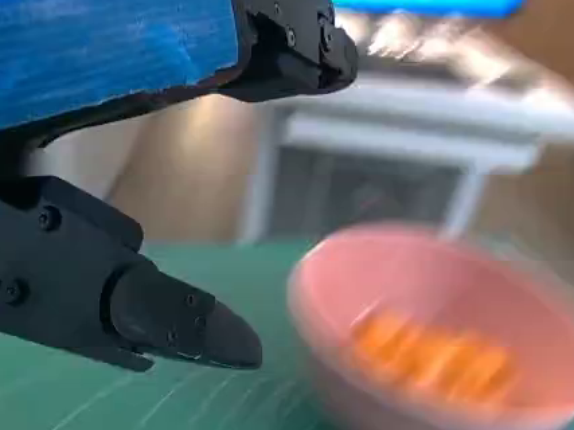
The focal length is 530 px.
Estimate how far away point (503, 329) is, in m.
0.40
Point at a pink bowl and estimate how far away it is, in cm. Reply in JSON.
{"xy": [436, 281], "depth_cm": 43.1}
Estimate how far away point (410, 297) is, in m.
0.43
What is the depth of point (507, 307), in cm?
39.9
